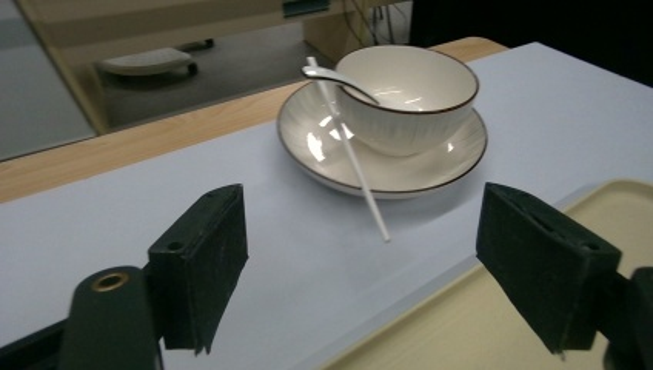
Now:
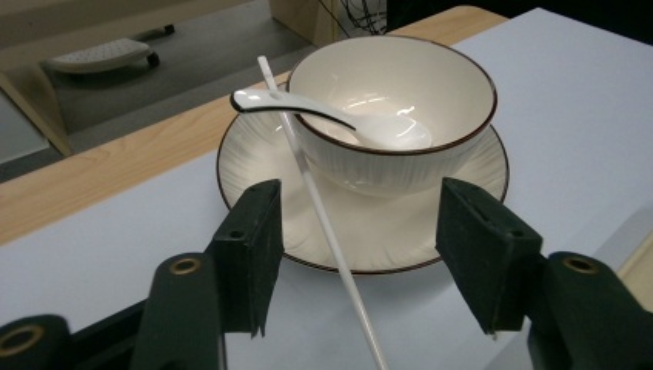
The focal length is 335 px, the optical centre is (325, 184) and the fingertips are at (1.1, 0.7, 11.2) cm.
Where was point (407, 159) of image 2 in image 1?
[412, 117]
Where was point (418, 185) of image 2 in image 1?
[419, 141]
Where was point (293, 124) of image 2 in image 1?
[337, 94]
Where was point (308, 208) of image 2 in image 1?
[343, 158]
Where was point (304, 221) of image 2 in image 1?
[337, 167]
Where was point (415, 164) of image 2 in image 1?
[417, 121]
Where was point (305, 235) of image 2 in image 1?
[337, 175]
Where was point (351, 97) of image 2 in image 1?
[377, 88]
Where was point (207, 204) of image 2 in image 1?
[256, 162]
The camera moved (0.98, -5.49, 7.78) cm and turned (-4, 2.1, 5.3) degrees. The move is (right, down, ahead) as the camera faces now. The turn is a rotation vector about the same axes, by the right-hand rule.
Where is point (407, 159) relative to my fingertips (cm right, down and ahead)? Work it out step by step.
Match in image 1: (412, 117)
Lens distortion: small
Corrected for the turn = (412, 117) rotated by (4, -2.1, -5.3) degrees = (393, 86)
Parallax in y = 86 - 159 = -73 px
Pixels from centre = 86 - 184 = -98 px
Depth = (focal length · move down - pixels from centre · move ahead) / parallax = (335 · (-5.49) - (-98) · 7.78) / (-73) = (-1839.15 - (-762.44)) / (-73) = -1076.71 / (-73) = 14.7 cm
Right of the camera = (x - centre x) · depth / focal length = (407 - 325) · 14.7 / 335 = 3.6 cm
Down from the camera = (y - centre y) · depth / focal length = (159 - 184) · 14.7 / 335 = -1.1 cm
From the fingertips = (right, down, depth) - fingertips = (3.6, -1.1, 14.7) - (1.1, 0.7, 11.2) = (2.5, -1.8, 3.5) cm
Between the fingers? no
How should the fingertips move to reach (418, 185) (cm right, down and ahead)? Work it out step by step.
Match in image 1: (419, 141)
Lens distortion: small
Corrected for the turn = (419, 141) rotated by (4, -2.1, -5.3) degrees = (402, 110)
Parallax in y = 110 - 185 = -75 px
Pixels from centre = 110 - 184 = -74 px
Depth = (focal length · move down - pixels from centre · move ahead) / parallax = (335 · (-5.49) - (-74) · 7.78) / (-75) = (-1839.15 - (-575.72)) / (-75) = -1263.43 / (-75) = 16.8 cm
Right of the camera = (x - centre x) · depth / focal length = (418 - 325) · 16.8 / 335 = 4.7 cm
Down from the camera = (y - centre y) · depth / focal length = (185 - 184) · 16.8 / 335 = 0.1 cm
From the fingertips = (right, down, depth) - fingertips = (4.7, 0.1, 16.8) - (1.1, 0.7, 11.2) = (3.6, -0.6, 5.6) cm
Between the fingers? no
